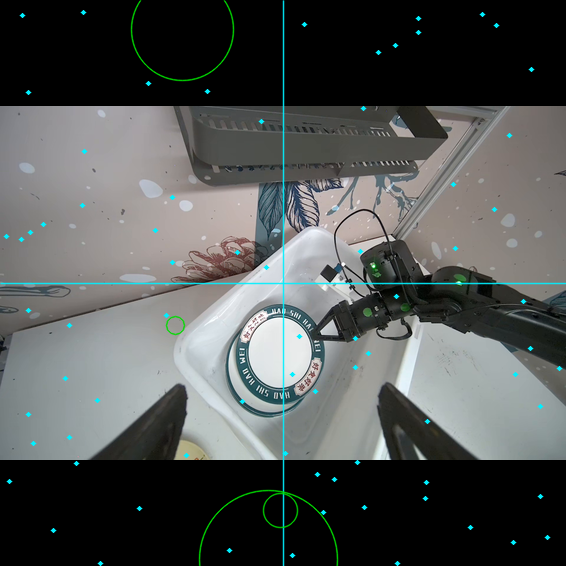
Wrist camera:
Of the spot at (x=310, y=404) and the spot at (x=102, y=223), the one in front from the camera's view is the spot at (x=102, y=223).
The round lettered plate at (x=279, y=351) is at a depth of 420 millimetres.
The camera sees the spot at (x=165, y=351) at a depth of 411 millimetres.
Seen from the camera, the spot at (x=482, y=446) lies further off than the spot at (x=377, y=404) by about 98 millimetres.
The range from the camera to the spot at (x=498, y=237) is 591 millimetres.
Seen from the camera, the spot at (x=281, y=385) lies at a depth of 388 millimetres.
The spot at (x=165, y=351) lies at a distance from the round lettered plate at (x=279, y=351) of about 234 millimetres.
